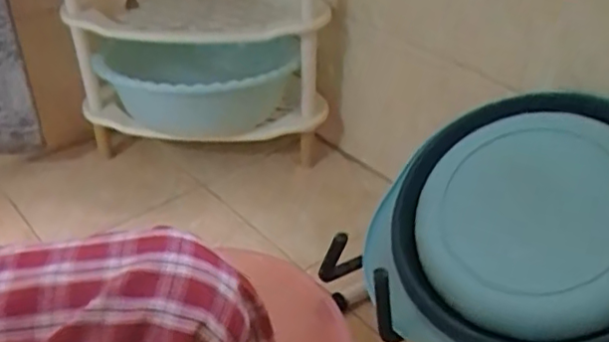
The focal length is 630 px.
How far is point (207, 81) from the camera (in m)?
1.087
